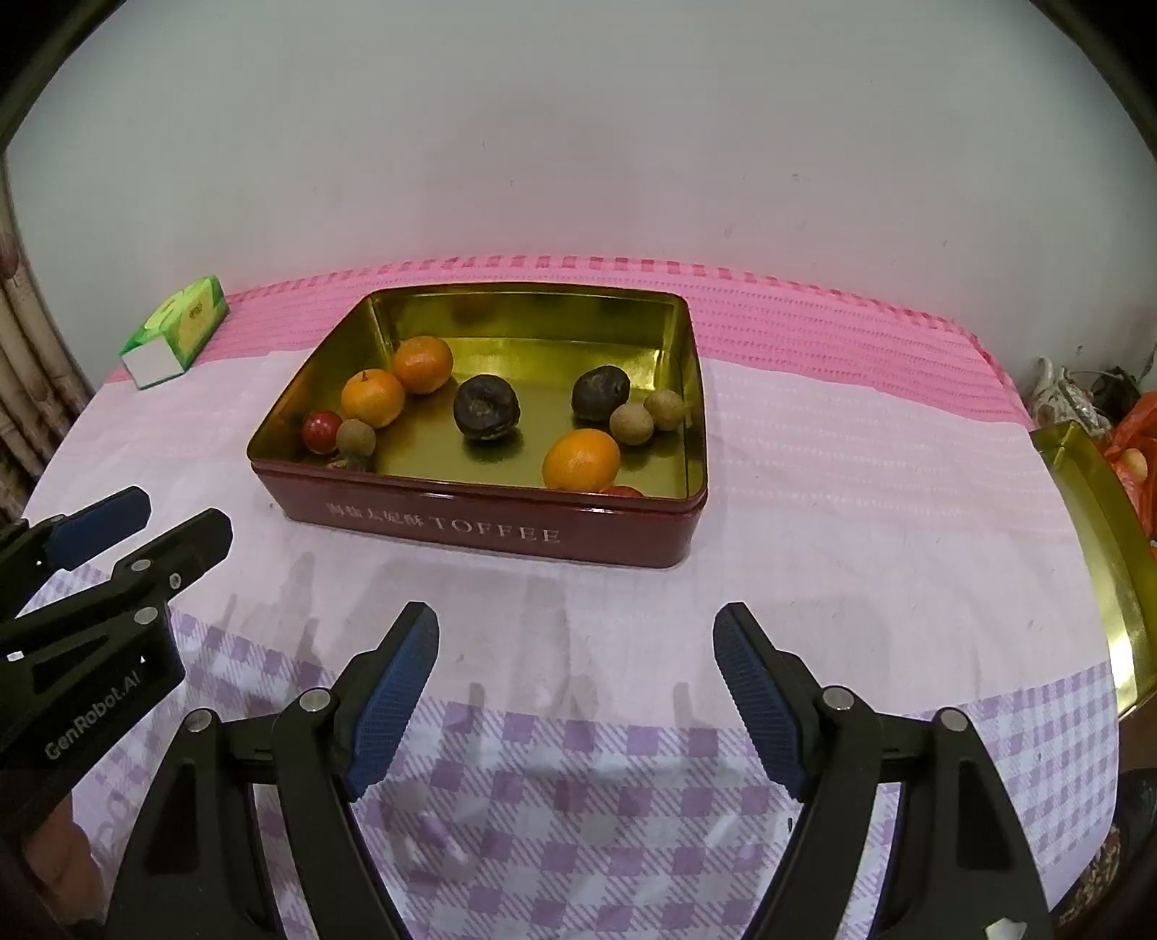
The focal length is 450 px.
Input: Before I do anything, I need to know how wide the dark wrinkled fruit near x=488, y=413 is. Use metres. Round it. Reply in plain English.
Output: The physical width of the dark wrinkled fruit near x=488, y=413 comes out to 0.04 metres.
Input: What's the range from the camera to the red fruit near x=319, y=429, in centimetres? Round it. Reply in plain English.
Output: The red fruit near x=319, y=429 has a depth from the camera of 24 centimetres.
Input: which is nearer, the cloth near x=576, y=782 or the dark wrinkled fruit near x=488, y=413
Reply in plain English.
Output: Between the cloth near x=576, y=782 and the dark wrinkled fruit near x=488, y=413, the lens is nearest to the cloth.
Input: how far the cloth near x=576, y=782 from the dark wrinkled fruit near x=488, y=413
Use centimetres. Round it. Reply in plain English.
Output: Going straight from the cloth near x=576, y=782 to the dark wrinkled fruit near x=488, y=413 covers 19 centimetres.
